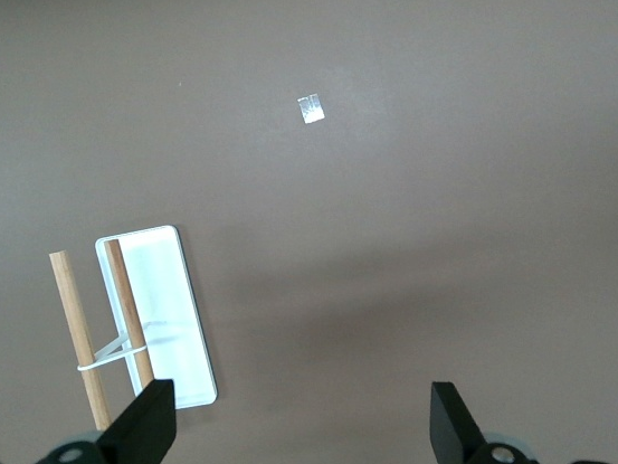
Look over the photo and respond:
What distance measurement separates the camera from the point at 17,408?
0.601 metres

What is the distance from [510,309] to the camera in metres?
0.522

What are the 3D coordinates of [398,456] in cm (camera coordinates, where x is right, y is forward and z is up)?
(11.8, 56.3, -29.4)

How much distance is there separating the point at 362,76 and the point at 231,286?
0.301 m

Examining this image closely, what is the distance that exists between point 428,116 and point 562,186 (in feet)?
0.591

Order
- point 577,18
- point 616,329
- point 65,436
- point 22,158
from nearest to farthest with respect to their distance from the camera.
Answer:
point 577,18
point 616,329
point 22,158
point 65,436

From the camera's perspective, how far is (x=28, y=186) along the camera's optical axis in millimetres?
557

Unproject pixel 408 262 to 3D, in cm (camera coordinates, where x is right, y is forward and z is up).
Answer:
(12.2, 52.5, -3.7)

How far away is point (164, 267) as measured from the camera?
21.71 inches

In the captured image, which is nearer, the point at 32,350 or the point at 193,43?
the point at 193,43

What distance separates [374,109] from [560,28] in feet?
0.750

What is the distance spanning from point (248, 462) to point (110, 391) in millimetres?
206

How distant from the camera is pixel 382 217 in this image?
52.1cm

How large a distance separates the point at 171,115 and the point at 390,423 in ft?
1.555

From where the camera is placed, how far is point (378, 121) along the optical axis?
0.506m

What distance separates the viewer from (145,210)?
547 mm

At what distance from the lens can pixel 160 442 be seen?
0.141 meters

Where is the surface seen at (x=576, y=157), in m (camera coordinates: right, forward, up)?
(0.315, 0.489, 0.088)

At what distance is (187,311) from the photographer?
0.555 m

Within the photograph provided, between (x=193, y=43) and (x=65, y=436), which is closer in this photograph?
(x=193, y=43)

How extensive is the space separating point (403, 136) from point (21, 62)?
0.469 m

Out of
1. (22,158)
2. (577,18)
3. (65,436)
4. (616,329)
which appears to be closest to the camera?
(577,18)

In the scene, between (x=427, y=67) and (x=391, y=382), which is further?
(x=391, y=382)
